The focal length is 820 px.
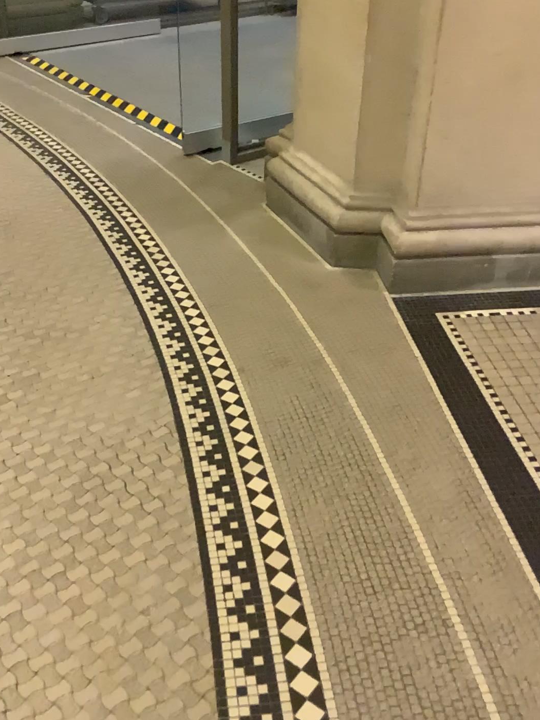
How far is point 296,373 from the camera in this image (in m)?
2.48

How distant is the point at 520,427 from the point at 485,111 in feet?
3.51

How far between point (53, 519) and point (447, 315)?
150 centimetres

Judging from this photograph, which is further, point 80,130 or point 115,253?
point 80,130

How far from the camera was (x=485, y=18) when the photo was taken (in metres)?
2.49

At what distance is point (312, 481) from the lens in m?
2.08

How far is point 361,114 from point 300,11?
19.2 inches

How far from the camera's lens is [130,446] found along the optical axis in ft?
7.12

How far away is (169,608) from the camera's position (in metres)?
1.75

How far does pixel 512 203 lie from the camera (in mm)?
2852

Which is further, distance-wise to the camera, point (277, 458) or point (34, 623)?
point (277, 458)

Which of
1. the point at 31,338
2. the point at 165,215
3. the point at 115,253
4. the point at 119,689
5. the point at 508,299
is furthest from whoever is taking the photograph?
the point at 165,215

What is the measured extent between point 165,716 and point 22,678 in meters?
0.29

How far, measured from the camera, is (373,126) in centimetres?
287

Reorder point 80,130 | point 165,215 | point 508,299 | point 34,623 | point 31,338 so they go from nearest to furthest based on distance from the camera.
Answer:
point 34,623 < point 31,338 < point 508,299 < point 165,215 < point 80,130

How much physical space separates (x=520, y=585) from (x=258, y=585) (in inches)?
22.5

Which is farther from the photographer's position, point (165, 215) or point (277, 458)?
point (165, 215)

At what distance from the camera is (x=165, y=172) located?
3828mm

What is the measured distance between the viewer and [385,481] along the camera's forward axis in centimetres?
208

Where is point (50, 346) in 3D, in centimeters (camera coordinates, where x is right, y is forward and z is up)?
(-70, 257, 4)

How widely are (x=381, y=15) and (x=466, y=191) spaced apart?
0.66 m

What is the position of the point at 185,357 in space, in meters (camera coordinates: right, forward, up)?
(-0.26, 2.53, 0.01)

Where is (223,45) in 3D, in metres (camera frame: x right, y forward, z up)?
(-0.21, 3.70, 1.45)
